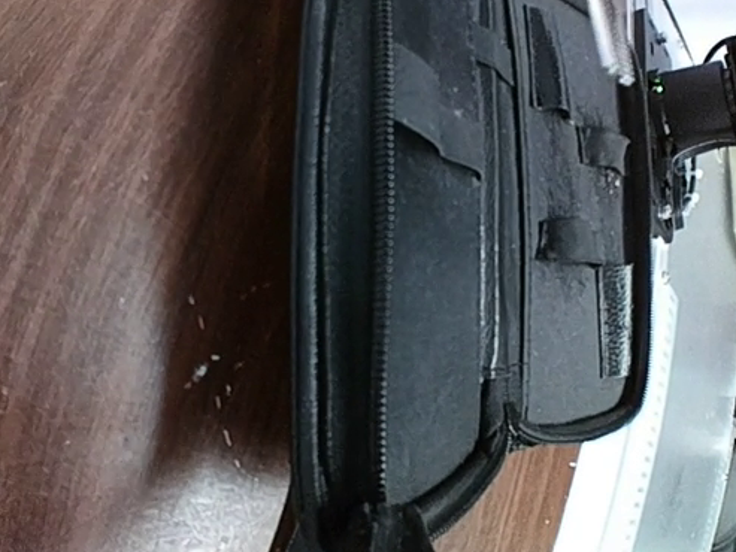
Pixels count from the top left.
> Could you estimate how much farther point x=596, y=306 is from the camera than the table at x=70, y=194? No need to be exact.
Approximately 0.12 metres.
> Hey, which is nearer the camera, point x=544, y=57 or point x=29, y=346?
Point x=29, y=346.
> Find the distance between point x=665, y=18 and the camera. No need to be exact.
Approximately 0.41 metres.
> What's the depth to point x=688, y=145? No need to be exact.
Approximately 0.31 metres.
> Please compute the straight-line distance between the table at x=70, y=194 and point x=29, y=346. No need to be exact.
Approximately 0.03 metres.
